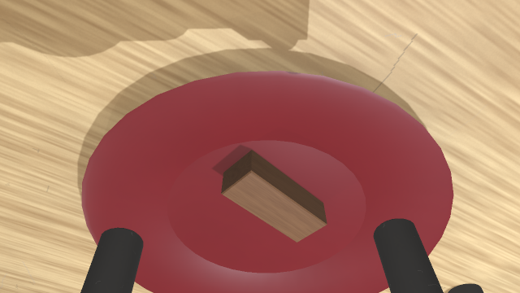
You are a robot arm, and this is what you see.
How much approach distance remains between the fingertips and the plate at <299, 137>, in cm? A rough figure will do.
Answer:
9 cm
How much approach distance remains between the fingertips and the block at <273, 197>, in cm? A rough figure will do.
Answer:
7 cm
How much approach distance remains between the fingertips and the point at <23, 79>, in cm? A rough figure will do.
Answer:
10 cm
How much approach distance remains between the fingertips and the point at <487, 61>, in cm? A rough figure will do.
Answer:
9 cm
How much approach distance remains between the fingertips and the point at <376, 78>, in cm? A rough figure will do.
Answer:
9 cm
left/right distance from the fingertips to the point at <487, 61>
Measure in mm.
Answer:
116 mm right
